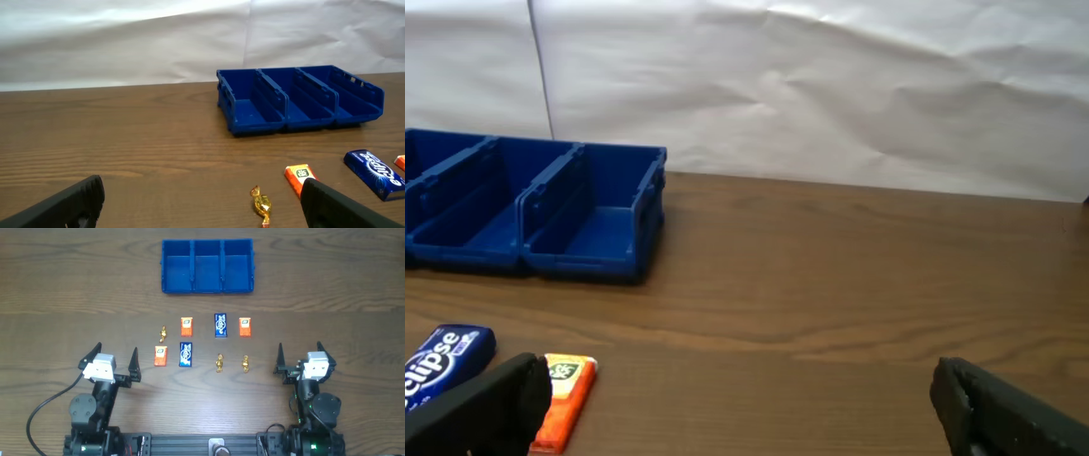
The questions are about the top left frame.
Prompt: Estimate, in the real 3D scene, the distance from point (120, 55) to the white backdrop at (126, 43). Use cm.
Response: Just about 3.9 centimetres.

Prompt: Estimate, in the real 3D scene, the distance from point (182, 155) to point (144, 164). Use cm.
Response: Just about 6.4 centimetres.

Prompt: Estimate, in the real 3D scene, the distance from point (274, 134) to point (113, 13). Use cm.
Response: Just about 46.7 centimetres.

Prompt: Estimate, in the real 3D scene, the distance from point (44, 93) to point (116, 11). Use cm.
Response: Just about 30.3 centimetres.

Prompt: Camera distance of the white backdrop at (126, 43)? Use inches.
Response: Roughly 21.0 inches.

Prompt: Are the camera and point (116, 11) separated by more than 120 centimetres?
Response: no

